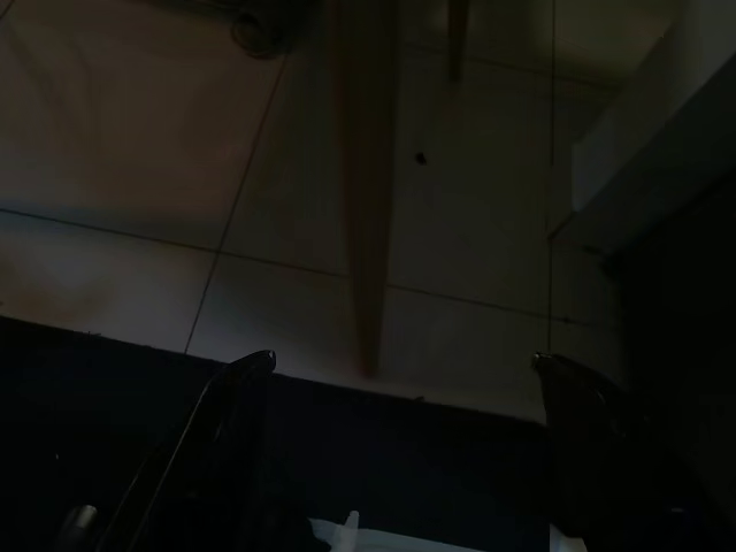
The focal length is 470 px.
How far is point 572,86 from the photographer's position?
87.3 cm

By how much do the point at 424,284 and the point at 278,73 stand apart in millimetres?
474

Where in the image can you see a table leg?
(365, 171)

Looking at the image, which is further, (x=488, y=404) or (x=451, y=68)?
(x=451, y=68)

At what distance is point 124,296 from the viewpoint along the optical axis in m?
0.624

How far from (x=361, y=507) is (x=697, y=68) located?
57.4 centimetres

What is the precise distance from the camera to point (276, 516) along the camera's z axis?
0.508m

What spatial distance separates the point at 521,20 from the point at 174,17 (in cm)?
66.5

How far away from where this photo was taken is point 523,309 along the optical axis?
68.7cm

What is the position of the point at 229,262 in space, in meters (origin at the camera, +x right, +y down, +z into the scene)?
(-0.199, -0.011, 0.667)

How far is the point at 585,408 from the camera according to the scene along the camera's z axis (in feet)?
0.292

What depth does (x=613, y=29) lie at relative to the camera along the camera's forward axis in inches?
36.75

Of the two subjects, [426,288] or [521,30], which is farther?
[521,30]

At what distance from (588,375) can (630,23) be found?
111.5 centimetres

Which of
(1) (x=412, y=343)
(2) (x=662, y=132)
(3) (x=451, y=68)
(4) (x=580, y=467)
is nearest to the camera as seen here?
(4) (x=580, y=467)

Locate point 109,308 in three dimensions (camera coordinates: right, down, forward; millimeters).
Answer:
(-341, 50, 612)

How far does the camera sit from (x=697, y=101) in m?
0.457

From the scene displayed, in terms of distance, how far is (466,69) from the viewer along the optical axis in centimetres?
86.2
